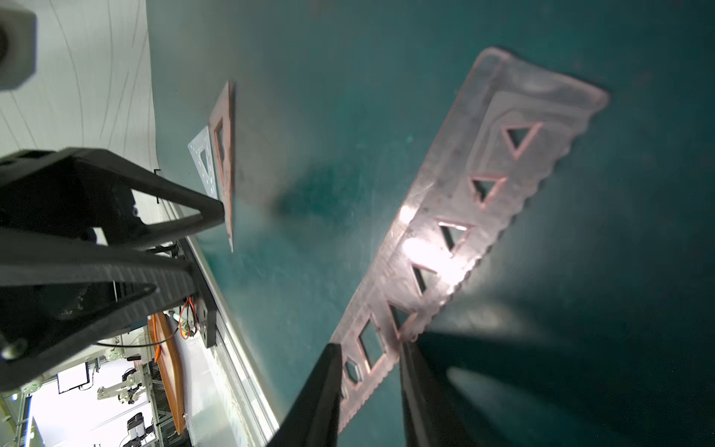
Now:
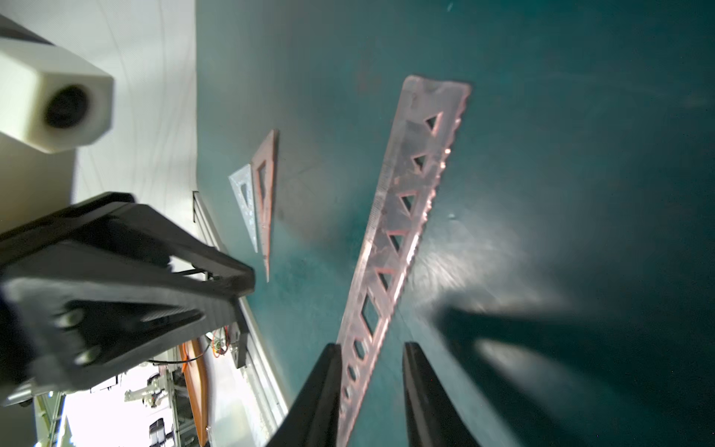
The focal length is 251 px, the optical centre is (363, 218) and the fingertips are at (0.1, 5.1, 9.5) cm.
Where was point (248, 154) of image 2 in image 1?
[205, 115]
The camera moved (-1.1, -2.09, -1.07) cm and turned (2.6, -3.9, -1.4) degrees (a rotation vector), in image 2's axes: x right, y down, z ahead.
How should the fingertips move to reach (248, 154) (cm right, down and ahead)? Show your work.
Same point in image 1: (205, 115)
Lens distortion: small, but non-square pixels can throw off triangulation
Depth by eye ≈ 27.5 cm
Right of the camera ≈ -12.6 cm
Down from the camera ≈ -6.6 cm
From the fingertips = (right, down, depth) − fingertips = (-12.6, -6.6, 27.5) − (0.1, 5.1, 9.5) = (-12.7, -11.7, 18.0) cm
Is that point where the fingertips would close? no
